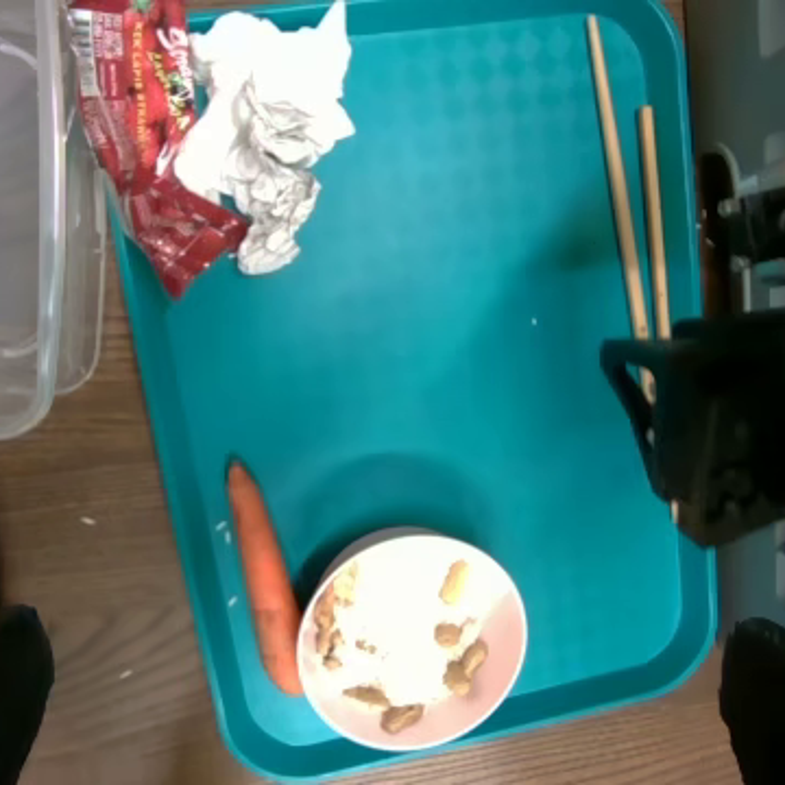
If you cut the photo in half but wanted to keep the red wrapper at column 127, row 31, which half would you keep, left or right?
left
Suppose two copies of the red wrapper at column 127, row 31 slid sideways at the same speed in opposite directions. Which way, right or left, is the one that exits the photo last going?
right
